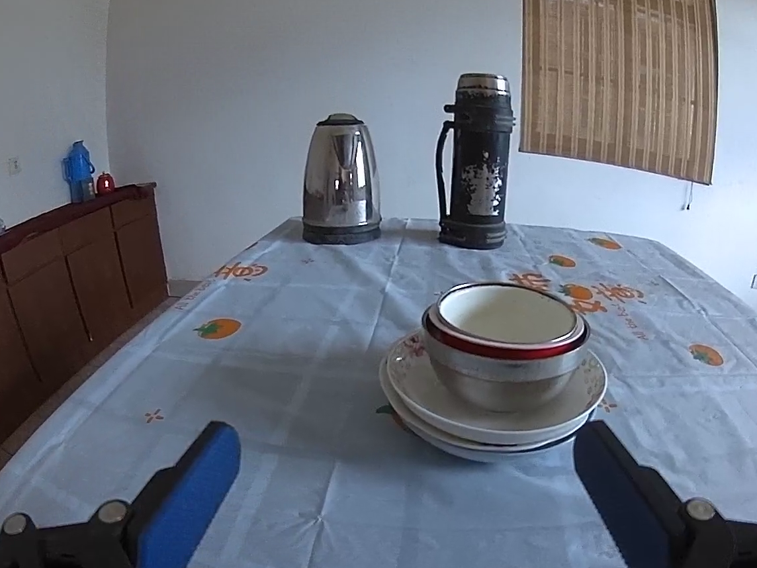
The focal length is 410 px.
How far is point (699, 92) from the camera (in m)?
1.55
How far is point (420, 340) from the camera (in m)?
0.36
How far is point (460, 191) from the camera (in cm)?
72.8
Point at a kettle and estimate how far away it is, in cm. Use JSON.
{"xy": [342, 179], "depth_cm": 73.0}
